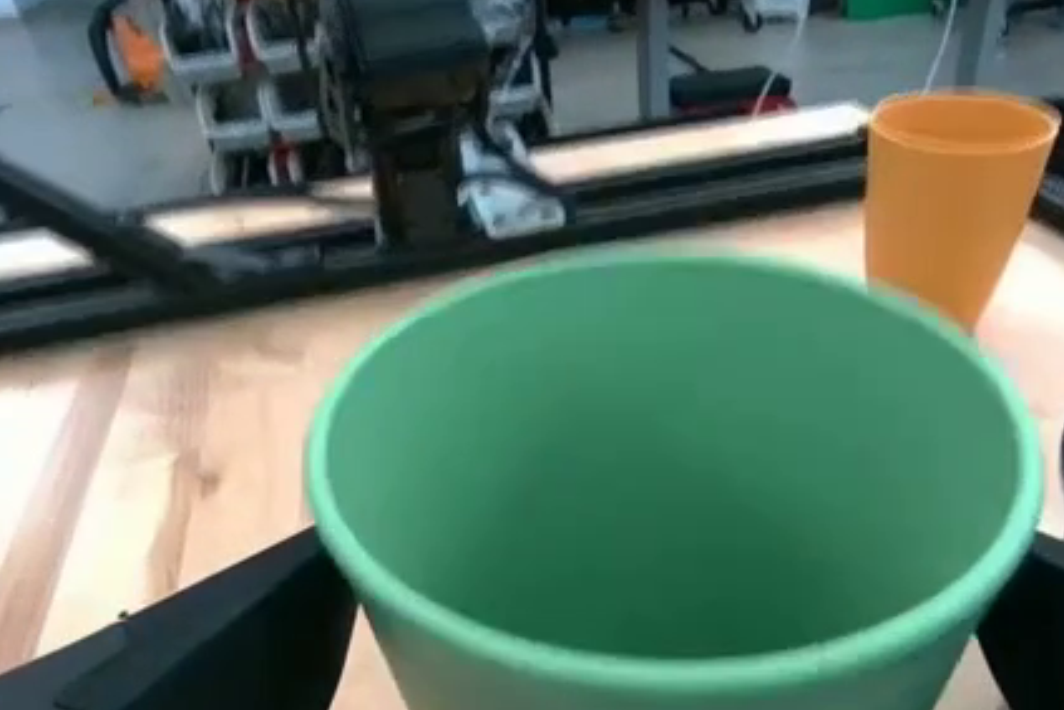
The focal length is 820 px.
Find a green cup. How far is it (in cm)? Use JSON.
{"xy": [680, 522], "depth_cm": 15.3}
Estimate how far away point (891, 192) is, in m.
0.37
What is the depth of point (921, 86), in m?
3.21
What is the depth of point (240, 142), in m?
1.89
